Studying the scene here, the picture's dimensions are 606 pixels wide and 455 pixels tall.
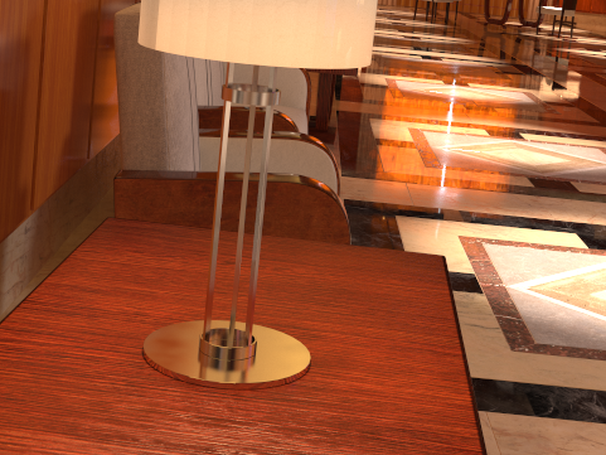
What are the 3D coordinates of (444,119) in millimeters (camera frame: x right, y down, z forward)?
(1014, -778, 8001)

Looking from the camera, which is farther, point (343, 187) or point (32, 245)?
point (343, 187)

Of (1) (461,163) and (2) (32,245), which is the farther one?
(1) (461,163)

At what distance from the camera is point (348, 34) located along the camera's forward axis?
4.83 ft

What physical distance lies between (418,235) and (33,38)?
2.11 m

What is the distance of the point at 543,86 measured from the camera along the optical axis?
35.4 ft

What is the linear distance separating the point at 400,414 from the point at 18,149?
1817 mm

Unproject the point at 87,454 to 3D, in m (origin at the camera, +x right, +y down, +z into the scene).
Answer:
(-0.25, 0.26, 1.36)

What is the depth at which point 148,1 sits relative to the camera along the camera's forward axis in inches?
58.9

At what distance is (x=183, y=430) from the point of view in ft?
4.74

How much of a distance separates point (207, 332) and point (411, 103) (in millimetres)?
7100

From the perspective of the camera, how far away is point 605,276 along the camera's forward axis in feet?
14.3

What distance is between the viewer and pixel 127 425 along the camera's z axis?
1.44m

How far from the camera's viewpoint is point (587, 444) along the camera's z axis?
9.34ft

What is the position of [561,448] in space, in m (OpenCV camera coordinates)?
(0.63, 0.53, 2.81)

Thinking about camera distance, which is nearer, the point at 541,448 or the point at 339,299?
the point at 339,299

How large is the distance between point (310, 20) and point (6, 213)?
1.81 m

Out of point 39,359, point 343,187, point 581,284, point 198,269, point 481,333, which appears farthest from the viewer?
point 343,187

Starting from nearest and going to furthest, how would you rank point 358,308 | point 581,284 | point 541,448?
point 358,308 < point 541,448 < point 581,284

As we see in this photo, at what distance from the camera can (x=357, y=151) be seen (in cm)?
640

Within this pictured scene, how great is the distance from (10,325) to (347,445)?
0.59 meters

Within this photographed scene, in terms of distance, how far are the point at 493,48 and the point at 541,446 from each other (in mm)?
12511

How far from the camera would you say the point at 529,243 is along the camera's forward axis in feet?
15.5
